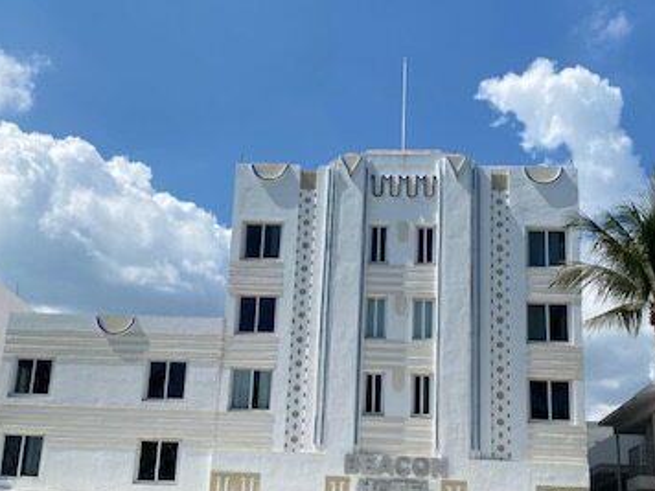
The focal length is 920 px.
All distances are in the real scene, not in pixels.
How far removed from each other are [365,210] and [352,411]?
6251 mm

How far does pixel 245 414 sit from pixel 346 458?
130 inches

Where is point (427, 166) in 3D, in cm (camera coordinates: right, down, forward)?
(310, -242, 2867)

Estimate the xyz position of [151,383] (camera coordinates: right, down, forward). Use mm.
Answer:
(-5267, 4134, 27105)

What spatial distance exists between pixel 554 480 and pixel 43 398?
49.2 feet

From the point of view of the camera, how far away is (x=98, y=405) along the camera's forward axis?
26778 millimetres

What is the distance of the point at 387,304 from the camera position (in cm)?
2742

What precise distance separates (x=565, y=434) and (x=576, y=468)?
38.3 inches

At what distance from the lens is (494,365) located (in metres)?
26.2

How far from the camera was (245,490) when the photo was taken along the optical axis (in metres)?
25.0

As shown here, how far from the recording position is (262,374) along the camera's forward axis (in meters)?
26.9

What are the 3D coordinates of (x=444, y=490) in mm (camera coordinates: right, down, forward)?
(3203, 6694, 24644)

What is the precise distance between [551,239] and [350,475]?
9.24m

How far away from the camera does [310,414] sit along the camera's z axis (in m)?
26.1

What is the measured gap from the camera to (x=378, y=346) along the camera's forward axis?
2682cm

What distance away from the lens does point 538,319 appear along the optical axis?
87.9 feet

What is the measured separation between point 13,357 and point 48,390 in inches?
62.6

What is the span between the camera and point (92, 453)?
26366 mm
